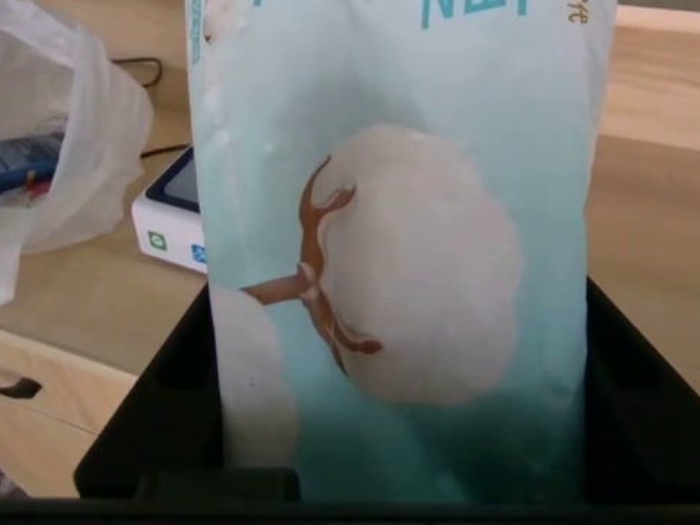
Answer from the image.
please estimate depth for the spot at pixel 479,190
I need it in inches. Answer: 3.1 in
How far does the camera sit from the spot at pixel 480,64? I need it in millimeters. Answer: 76 mm
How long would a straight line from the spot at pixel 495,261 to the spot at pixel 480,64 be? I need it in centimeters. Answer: 3.2 cm
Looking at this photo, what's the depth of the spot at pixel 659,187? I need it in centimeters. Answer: 46.2 cm
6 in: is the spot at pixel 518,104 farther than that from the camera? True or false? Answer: false
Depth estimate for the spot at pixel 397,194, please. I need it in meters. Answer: 0.079 m
